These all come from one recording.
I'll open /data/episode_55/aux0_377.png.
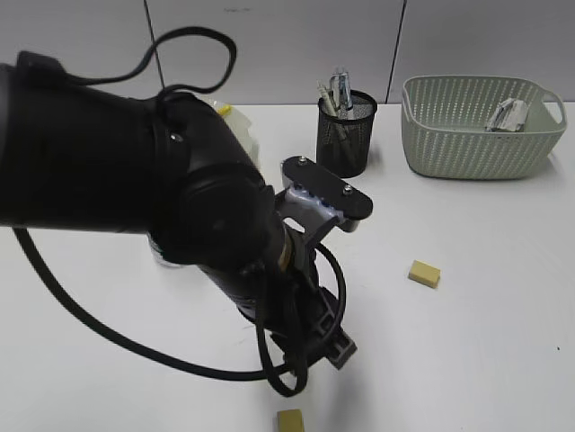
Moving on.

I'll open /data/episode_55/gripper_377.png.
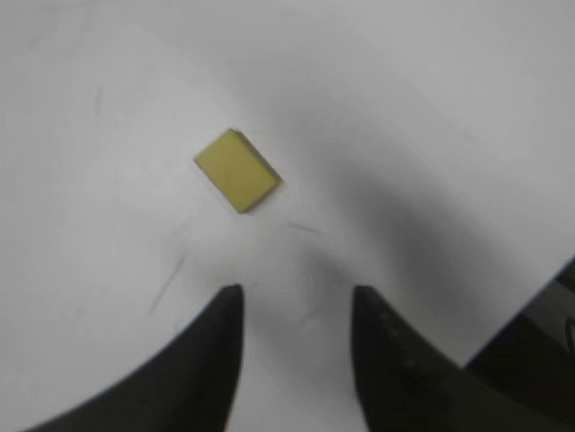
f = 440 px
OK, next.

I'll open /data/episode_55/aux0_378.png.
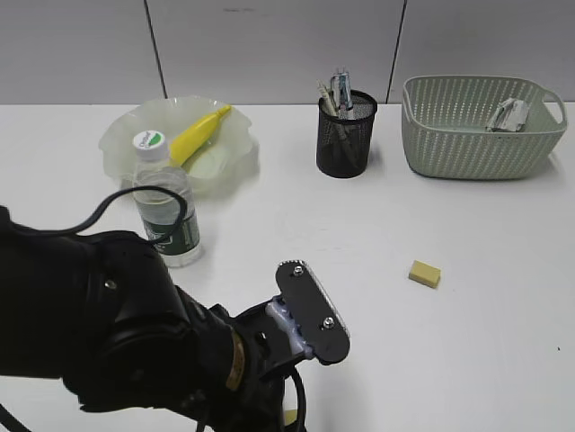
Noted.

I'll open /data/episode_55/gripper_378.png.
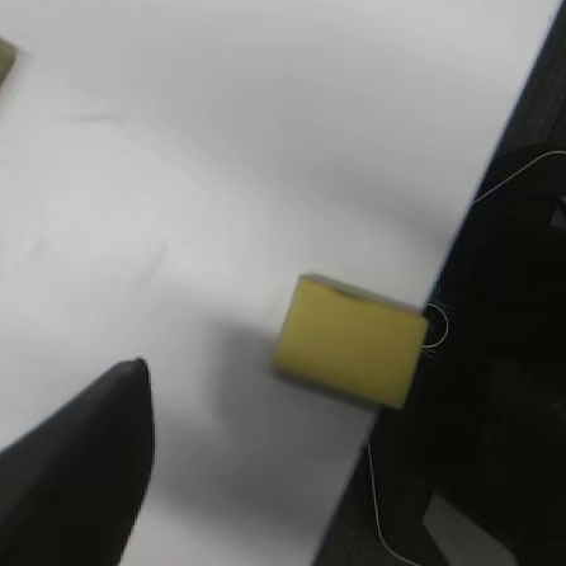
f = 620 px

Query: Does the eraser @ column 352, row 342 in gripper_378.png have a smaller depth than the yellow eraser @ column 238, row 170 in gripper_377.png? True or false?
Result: true
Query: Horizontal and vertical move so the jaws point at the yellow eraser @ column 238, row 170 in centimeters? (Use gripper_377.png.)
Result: 2 cm to the left and 2 cm up
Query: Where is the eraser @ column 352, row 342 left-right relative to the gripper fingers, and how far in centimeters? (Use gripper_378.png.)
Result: 1 cm to the right
